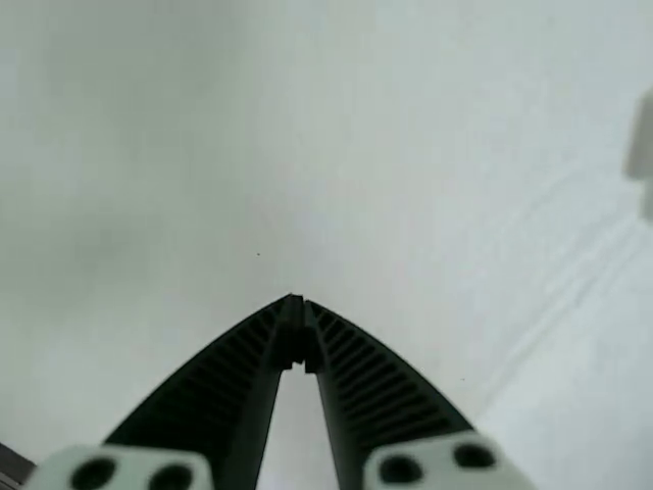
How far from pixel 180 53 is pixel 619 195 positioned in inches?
7.66

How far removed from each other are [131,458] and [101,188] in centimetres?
16.6

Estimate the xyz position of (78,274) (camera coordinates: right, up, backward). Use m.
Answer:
(-0.118, -0.014, -0.220)

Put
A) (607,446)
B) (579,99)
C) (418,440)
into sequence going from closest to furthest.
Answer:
1. (418,440)
2. (579,99)
3. (607,446)

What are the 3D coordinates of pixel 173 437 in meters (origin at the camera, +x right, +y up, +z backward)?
(-0.027, -0.034, -0.081)

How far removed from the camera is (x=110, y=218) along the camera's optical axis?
21.3cm

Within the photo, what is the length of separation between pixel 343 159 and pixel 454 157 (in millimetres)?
47

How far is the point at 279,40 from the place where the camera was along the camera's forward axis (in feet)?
0.626

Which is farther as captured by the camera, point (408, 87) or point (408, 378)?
point (408, 87)

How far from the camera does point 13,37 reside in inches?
7.79

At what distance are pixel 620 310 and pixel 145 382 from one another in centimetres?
22.7

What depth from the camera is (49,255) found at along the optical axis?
0.718 ft

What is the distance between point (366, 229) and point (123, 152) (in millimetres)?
113

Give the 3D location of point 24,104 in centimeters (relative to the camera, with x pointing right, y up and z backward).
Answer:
(-13.3, 6.2, -20.4)

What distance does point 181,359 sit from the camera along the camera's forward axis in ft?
0.743

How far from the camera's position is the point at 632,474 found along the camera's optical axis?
22.6 cm

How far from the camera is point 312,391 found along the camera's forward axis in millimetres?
225

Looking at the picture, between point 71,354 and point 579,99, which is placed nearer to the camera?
point 579,99

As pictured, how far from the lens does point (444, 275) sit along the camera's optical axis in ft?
0.685

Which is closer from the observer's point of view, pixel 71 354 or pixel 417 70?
pixel 417 70

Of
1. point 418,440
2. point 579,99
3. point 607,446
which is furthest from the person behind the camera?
point 607,446

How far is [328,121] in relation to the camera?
197 millimetres
